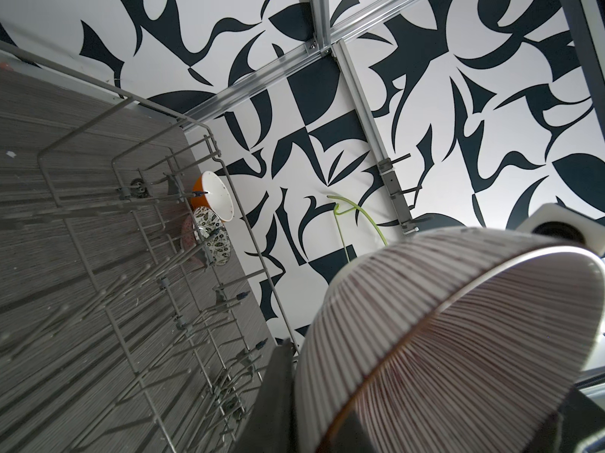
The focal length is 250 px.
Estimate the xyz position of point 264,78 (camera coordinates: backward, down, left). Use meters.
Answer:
(-0.638, -0.357, 0.098)

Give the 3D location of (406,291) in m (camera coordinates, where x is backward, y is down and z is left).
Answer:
(-0.065, 0.015, -0.026)

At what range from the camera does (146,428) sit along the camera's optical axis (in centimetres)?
30.4

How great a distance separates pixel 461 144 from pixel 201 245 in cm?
66.2

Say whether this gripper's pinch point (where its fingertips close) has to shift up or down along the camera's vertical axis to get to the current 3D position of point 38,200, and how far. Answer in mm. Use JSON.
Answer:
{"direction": "up", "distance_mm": 75}

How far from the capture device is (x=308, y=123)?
67.2cm

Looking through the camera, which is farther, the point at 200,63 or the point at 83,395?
the point at 200,63

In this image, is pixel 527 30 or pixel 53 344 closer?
pixel 53 344

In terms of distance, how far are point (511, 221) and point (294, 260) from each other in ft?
1.897

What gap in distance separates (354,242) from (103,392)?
0.584 meters

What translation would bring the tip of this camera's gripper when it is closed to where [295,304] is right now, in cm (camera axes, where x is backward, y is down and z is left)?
(-66.7, 17.0, 1.9)

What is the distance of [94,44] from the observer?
0.363 meters

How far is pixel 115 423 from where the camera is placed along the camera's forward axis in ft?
0.905

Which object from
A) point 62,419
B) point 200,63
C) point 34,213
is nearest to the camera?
point 62,419

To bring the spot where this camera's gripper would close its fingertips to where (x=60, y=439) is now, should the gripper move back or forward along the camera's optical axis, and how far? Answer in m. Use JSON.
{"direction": "forward", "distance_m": 0.133}

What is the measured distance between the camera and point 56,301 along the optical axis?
259 mm

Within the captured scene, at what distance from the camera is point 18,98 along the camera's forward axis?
0.290 metres

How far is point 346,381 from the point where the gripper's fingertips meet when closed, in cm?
4.4

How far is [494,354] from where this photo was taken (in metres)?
0.118

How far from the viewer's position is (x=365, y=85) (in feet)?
2.125

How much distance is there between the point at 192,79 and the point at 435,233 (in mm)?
633

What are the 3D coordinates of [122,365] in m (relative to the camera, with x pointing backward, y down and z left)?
(-0.302, 0.154, 0.214)

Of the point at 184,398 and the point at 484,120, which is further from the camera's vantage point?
the point at 484,120

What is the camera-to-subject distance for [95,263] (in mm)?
311

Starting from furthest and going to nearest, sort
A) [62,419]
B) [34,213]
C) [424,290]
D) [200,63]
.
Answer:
[200,63]
[34,213]
[62,419]
[424,290]

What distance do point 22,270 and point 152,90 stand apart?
0.419m

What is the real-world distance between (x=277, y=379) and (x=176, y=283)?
1.270 ft
